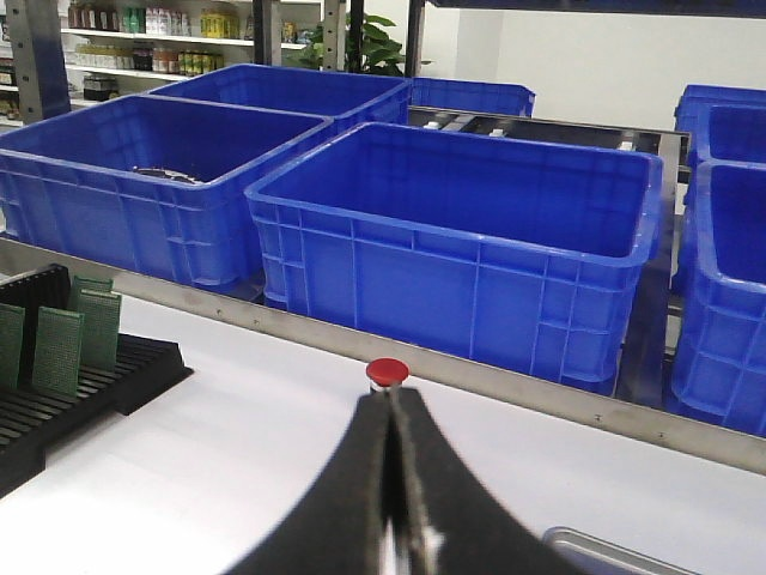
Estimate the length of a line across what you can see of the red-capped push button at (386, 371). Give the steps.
Actual size ~ 3.5 cm
Opposite edges: (370, 377), (406, 365)
Size in pixels = sqrt((406 - 370)**2 + (377 - 365)**2) = 38 px
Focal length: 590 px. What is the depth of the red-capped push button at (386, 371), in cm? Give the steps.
Distance from the camera = focal length * actual size / size in pixels = 590 * 3.5 / 38 = 54.3 cm
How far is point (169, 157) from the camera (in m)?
1.106
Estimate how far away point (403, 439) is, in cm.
9.2
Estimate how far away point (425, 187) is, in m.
0.897
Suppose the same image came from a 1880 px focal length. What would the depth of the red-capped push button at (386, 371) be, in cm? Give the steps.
Distance from the camera = focal length * actual size / size in pixels = 1880 * 3.5 / 38 = 173.2 cm
